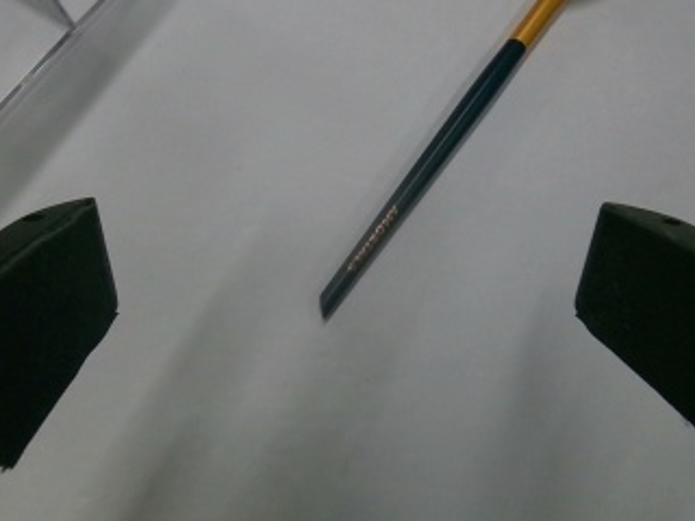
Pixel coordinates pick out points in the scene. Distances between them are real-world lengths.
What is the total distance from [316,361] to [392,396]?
0.078 ft

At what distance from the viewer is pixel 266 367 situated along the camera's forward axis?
13.4 cm

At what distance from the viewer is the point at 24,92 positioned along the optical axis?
0.149 m

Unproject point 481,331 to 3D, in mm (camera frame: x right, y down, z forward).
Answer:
(39, 21, 141)

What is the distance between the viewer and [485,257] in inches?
5.79

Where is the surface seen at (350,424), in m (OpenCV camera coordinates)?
(0.001, 0.046, 0.132)

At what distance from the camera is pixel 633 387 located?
0.141 meters

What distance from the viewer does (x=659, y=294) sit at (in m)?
0.076

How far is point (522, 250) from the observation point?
148 mm

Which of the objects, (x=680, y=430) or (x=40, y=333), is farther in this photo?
(x=680, y=430)

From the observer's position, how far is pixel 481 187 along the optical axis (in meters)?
0.153

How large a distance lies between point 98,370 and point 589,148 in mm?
167

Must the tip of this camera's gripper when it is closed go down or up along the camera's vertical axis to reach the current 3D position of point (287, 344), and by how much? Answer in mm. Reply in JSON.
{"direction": "down", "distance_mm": 29}

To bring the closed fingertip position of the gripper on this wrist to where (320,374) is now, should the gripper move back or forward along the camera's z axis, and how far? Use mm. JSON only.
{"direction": "forward", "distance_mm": 27}

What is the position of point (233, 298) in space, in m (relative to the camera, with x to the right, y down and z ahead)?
(-0.034, 0.011, 0.138)

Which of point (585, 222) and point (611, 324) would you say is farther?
point (585, 222)

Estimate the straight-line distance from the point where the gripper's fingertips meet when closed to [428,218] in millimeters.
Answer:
50

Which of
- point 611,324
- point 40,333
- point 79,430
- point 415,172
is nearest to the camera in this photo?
point 40,333

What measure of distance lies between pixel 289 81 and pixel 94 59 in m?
0.067

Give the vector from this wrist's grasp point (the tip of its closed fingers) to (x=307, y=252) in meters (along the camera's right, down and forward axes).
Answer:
(-0.011, 0.002, 0.036)

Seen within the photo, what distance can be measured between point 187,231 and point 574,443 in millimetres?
128

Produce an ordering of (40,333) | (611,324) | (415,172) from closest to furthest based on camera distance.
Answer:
(40,333), (611,324), (415,172)

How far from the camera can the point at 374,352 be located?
5.42 inches

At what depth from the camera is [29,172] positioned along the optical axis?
14.3 cm

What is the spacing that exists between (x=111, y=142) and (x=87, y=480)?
0.333 ft

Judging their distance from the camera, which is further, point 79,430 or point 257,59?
point 257,59

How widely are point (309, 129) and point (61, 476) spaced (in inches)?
4.91
